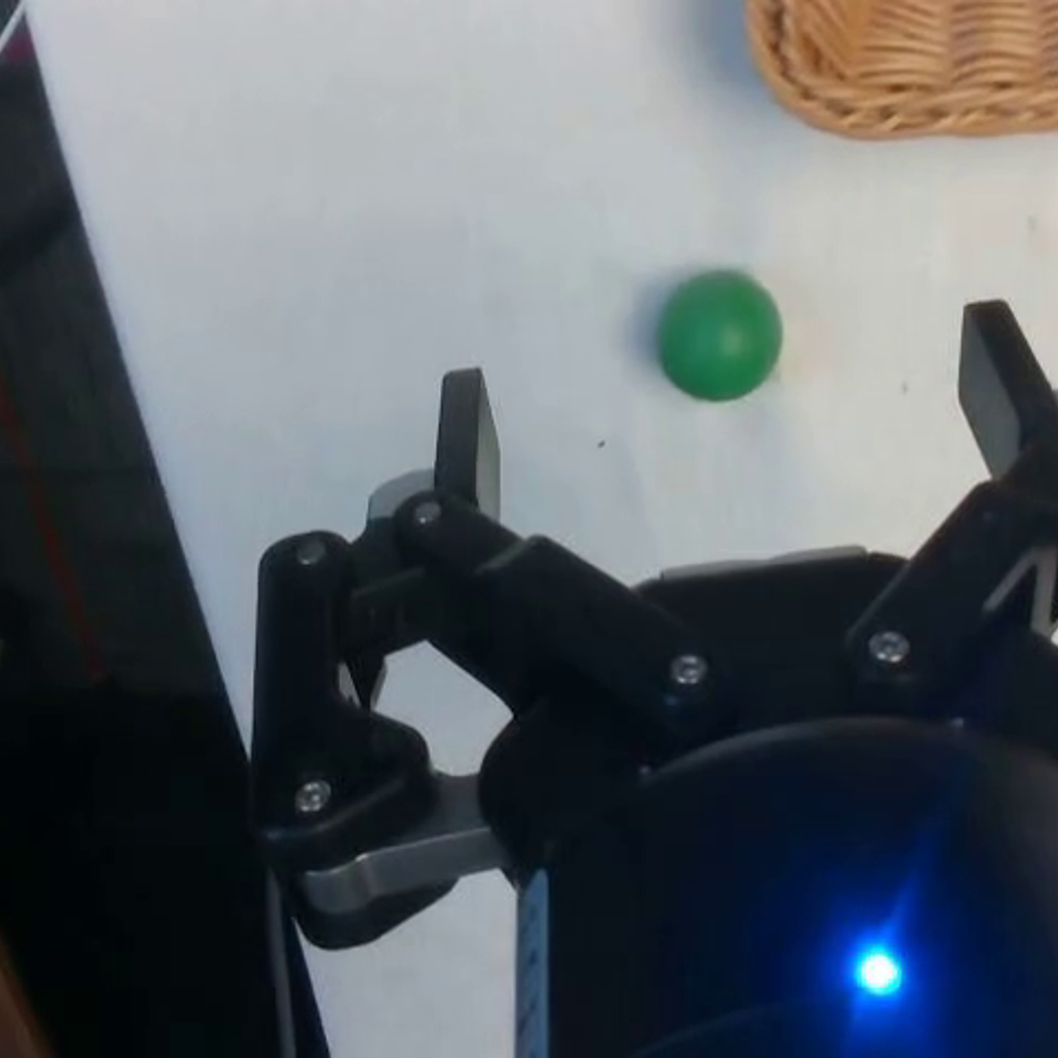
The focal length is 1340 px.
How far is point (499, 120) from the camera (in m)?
0.44
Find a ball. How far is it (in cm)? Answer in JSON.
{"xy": [717, 336], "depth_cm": 43.6}
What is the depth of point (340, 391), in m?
0.51
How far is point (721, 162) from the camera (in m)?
0.44
